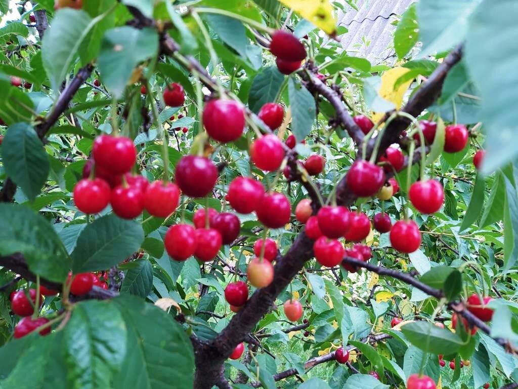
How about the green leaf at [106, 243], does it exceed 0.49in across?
Yep.
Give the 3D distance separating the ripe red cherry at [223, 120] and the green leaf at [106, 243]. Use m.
0.113m
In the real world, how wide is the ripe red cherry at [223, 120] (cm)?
2.0cm
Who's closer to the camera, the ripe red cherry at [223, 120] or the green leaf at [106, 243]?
The ripe red cherry, by the look of it.
